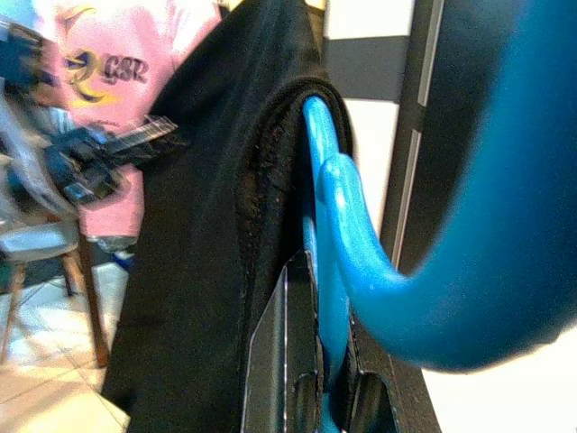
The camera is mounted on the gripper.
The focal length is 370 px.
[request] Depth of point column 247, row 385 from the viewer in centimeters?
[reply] 6.6 centimeters
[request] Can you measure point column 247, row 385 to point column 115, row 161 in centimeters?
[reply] 22.2 centimeters
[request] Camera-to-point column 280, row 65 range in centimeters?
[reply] 13.7 centimeters
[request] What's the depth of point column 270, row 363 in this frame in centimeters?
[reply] 6.5 centimeters
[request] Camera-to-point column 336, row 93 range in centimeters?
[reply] 10.1 centimeters
